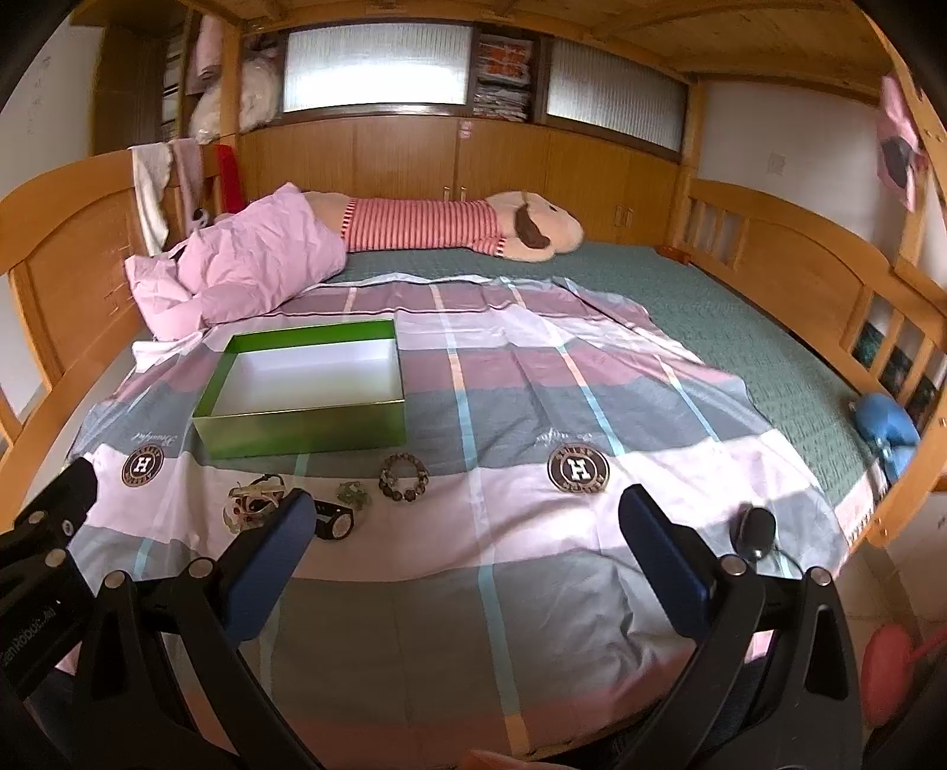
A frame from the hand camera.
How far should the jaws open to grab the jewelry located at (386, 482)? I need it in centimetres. Around 5.8 cm.
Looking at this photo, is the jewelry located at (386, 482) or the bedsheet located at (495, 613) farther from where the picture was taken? The jewelry.
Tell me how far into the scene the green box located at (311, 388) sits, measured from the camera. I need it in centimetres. Around 52.5 cm.
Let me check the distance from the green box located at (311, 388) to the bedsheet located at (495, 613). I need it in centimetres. Around 41.1 cm.
